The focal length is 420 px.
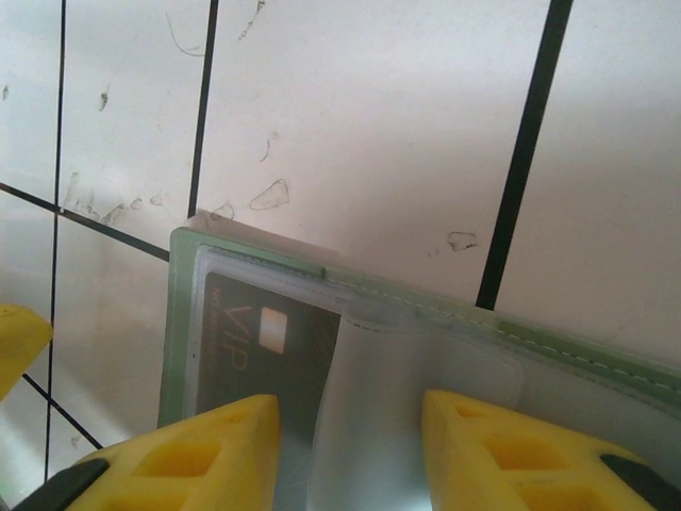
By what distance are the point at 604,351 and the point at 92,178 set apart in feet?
0.626

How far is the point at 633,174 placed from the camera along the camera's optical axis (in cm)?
7.3

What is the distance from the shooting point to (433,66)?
0.092 meters

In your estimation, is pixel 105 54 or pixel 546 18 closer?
pixel 546 18

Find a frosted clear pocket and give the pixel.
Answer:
(426, 358)

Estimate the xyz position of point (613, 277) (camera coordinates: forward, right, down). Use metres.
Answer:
(0.076, 0.050, 0.003)

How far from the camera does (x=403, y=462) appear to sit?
0.314ft

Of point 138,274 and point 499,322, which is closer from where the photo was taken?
point 499,322

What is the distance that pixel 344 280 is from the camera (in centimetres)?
10.4

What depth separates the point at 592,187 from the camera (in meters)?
0.077

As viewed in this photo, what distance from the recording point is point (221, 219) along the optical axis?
0.438ft

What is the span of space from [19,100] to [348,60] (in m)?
0.199

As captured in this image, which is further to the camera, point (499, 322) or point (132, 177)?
point (132, 177)

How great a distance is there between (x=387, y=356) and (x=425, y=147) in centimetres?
4.7

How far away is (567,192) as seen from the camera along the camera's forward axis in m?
0.079

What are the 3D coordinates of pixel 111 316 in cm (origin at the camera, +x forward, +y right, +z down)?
(17.6, -9.7, 2.4)

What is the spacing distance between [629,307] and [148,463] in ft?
0.283

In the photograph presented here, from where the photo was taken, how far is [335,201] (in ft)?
0.357
